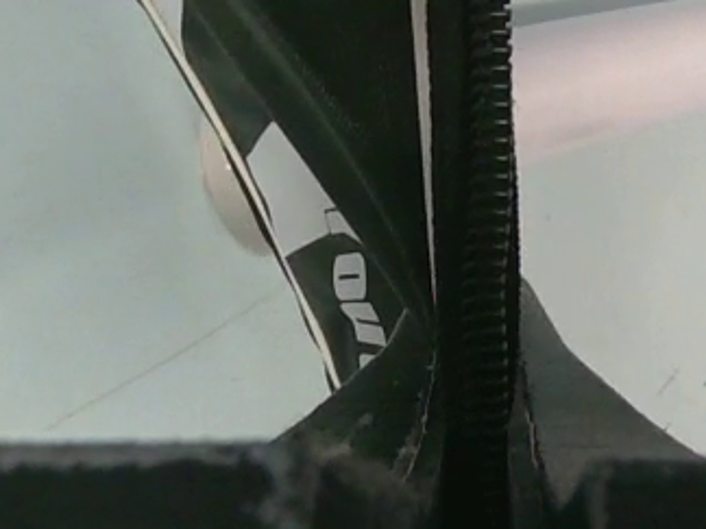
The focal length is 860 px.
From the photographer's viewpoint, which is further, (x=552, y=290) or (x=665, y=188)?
(x=665, y=188)

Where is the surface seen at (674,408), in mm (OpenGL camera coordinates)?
(194, -88, -502)

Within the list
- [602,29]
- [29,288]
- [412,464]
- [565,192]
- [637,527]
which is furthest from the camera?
[565,192]

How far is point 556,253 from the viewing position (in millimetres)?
448

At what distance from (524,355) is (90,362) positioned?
9.74 inches

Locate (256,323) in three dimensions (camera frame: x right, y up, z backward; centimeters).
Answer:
(-3.7, -2.3, -35.3)

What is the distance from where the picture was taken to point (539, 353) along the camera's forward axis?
10.1 cm

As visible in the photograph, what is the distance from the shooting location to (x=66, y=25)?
0.314 m

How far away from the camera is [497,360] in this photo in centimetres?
9.6

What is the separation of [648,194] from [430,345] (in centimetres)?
42.5

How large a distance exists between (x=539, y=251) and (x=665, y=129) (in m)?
0.139

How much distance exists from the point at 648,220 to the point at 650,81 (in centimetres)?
10.7

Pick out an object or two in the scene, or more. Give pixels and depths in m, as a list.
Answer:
- white tube (650, 68): 0.412 m

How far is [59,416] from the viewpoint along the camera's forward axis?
0.315 meters

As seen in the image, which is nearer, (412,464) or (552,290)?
(412,464)

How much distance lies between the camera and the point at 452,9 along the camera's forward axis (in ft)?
0.304

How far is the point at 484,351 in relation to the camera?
9.5 centimetres

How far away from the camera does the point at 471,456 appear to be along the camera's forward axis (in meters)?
0.082
